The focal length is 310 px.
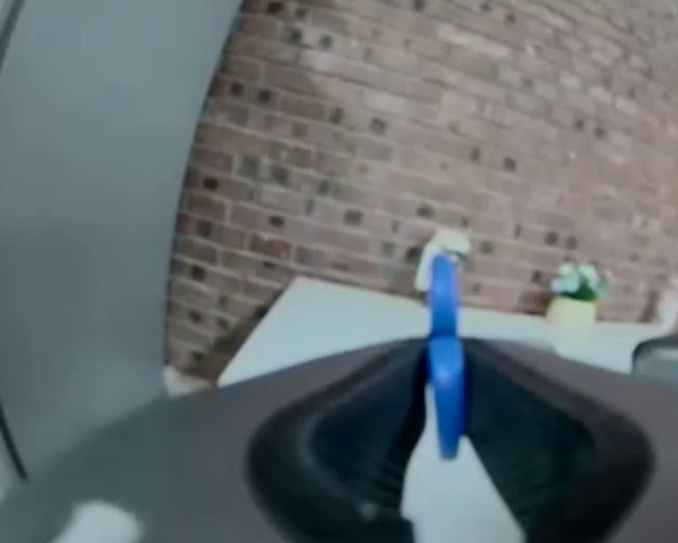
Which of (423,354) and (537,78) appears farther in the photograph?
(537,78)

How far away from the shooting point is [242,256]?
0.807 meters

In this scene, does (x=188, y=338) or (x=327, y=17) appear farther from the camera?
(x=188, y=338)

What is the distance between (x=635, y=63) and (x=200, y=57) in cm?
123.3

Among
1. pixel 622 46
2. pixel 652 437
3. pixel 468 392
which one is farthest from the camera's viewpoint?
pixel 622 46

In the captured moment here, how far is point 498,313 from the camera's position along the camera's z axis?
2.514ft

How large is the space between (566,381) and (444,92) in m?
0.769

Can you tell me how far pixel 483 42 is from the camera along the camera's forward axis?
59.5 cm

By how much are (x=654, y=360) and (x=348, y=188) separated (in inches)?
26.97

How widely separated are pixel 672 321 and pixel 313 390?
1.208 meters

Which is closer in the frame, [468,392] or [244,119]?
[468,392]

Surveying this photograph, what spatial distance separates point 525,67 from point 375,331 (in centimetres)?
75.6

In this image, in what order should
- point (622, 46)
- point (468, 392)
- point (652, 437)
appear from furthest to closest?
1. point (622, 46)
2. point (468, 392)
3. point (652, 437)

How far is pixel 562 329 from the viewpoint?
2.268 feet

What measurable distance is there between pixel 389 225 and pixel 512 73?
52.3cm

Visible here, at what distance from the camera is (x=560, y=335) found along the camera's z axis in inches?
25.65

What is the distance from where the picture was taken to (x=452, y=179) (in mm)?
708

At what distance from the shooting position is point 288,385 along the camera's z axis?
0.084 m

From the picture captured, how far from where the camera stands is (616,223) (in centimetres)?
69.5

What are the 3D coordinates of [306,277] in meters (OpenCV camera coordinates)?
(-0.079, 0.016, 0.806)

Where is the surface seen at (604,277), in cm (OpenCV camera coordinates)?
(68.0, 5.8, 64.8)

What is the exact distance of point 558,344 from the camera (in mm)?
610

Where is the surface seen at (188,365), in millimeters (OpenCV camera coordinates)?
(-422, 268, 912)
